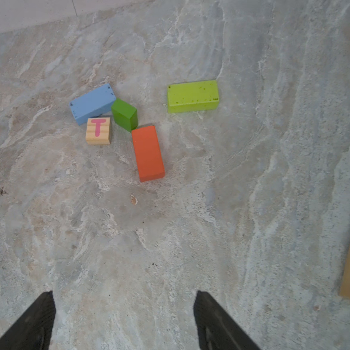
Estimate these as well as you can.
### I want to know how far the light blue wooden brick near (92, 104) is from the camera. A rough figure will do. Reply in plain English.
Around 25 cm.

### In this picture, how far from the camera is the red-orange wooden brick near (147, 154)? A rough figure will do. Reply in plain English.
Around 24 cm.

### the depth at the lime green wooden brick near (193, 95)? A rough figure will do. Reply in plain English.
The lime green wooden brick near (193, 95) sits about 27 cm away.

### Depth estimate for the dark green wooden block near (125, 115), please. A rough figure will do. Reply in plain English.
Depth: 24 cm.

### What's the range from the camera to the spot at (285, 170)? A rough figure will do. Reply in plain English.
It's roughly 27 cm from the lens.

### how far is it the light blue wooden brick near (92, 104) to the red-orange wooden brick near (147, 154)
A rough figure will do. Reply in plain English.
10 cm

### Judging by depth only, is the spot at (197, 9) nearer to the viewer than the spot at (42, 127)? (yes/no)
No.

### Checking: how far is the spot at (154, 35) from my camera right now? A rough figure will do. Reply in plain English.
About 32 cm.

